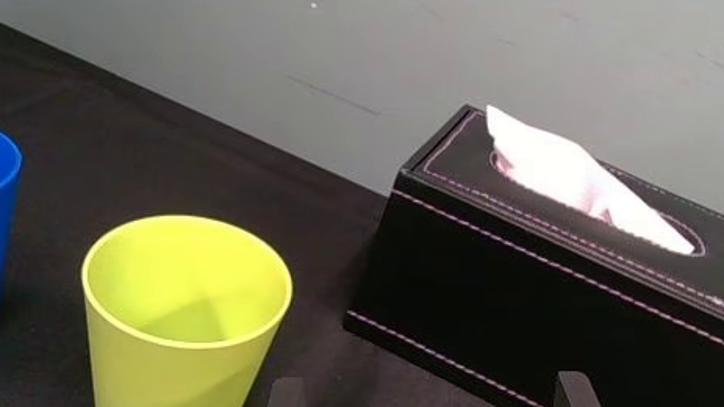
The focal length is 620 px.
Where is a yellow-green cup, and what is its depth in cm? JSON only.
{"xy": [188, 293], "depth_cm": 22.7}
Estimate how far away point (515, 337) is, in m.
0.282
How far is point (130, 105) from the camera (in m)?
0.444
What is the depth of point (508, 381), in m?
0.293
